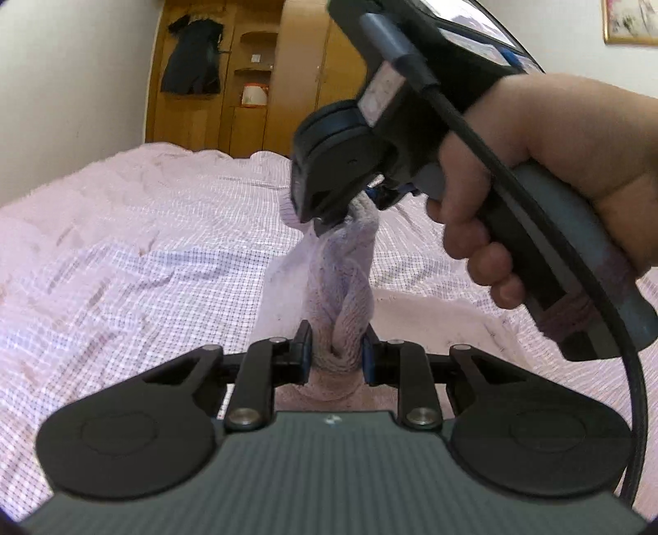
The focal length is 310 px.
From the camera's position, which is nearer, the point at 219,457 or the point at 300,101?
the point at 219,457

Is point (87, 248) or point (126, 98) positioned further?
point (126, 98)

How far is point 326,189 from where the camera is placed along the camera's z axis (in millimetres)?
140

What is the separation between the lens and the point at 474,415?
0.058 meters

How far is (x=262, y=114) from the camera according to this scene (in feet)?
8.462

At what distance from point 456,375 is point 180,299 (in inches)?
12.62

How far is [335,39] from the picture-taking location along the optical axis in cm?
224.7

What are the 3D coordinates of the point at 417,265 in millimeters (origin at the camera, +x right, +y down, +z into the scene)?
(129, 3, 465)

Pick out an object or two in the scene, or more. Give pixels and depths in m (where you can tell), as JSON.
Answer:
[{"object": "small pale lilac knitted garment", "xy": [341, 288]}, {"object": "white wall", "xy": [74, 82]}, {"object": "dark coat", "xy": [193, 57], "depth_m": 2.532}]

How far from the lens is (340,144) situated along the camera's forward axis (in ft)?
0.375

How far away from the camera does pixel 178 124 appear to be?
9.630 ft

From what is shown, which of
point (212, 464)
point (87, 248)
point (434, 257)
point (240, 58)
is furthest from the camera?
point (240, 58)

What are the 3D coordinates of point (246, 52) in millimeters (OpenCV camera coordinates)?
(-970, -2318, 2650)

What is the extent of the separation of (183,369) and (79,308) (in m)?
0.305

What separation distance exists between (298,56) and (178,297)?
2745 mm

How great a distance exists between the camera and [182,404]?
60 mm

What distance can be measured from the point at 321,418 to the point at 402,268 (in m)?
0.404

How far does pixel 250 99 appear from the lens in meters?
2.559
